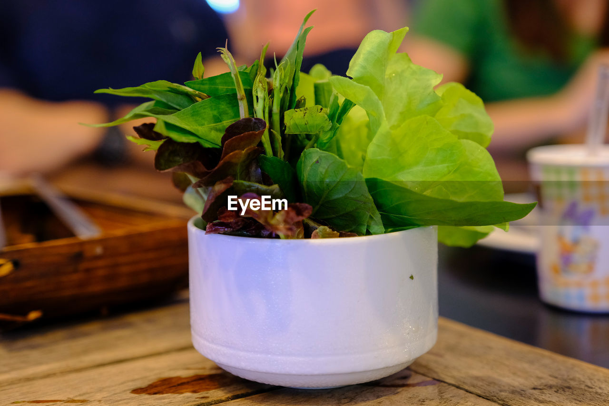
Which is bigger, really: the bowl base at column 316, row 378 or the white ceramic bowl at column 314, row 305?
The white ceramic bowl comes out bigger.
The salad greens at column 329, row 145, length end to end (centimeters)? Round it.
Estimated 19 centimetres.
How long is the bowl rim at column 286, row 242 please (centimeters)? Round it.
I make the bowl rim at column 286, row 242 about 10 centimetres.
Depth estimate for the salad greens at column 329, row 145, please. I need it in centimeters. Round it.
35 centimetres or so.
